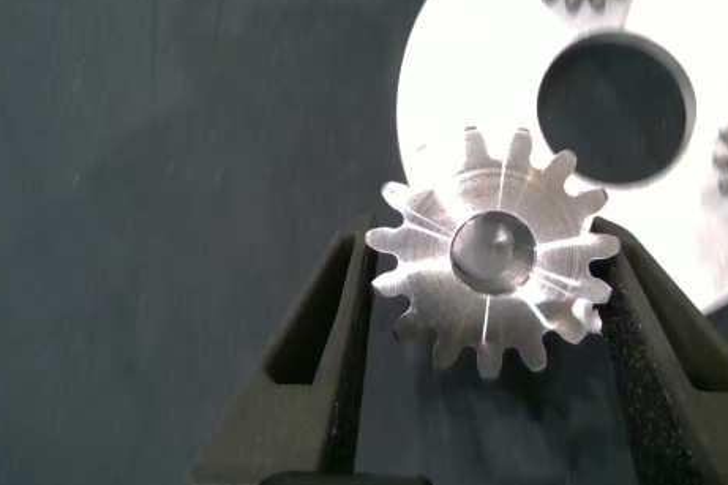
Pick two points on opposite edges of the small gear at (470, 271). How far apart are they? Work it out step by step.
Real size ≈ 4.6 cm
Endpoints: (400, 319), (592, 190)
Size in pixels = sqrt((592 - 400)^2 + (319 - 190)^2) = 231 px
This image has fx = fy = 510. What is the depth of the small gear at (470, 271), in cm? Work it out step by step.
Distance = focal length * real size / size in pixels = 510 * 4.6 / 231 = 10.2 cm
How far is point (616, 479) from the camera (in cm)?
16.6
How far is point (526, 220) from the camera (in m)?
0.099
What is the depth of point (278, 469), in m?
0.066
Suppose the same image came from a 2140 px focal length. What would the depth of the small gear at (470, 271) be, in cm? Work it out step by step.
Distance = focal length * real size / size in pixels = 2140 * 4.6 / 231 = 42.6 cm
